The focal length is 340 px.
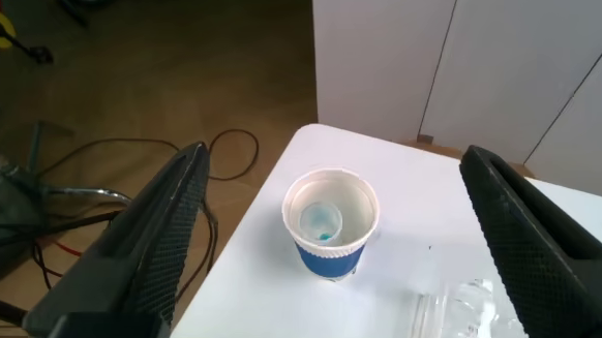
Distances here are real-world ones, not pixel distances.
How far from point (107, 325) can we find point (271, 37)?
216.2 cm

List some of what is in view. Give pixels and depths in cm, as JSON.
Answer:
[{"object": "table", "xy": [258, 266], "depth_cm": 33.9}]

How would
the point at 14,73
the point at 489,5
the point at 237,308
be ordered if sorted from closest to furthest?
1. the point at 237,308
2. the point at 489,5
3. the point at 14,73

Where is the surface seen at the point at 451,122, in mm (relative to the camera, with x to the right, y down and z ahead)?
(550, -170, 1212)

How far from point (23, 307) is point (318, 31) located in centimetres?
131.5

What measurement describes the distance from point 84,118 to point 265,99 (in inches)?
36.89

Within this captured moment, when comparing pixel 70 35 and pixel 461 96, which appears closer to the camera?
pixel 461 96

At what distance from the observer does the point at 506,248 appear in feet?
0.31

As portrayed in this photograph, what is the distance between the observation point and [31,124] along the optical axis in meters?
1.72

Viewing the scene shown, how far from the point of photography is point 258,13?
7.340 feet

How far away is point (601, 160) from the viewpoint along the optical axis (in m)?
0.95

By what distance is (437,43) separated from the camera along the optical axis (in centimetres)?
100.4

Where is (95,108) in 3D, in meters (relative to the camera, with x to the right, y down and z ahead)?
(-1.082, -0.322, 1.757)

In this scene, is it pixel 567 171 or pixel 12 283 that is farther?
pixel 12 283

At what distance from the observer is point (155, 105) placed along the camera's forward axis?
68.08 inches

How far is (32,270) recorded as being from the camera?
1194mm

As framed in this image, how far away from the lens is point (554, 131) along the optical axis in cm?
106.6

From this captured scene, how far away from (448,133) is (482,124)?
0.406 feet
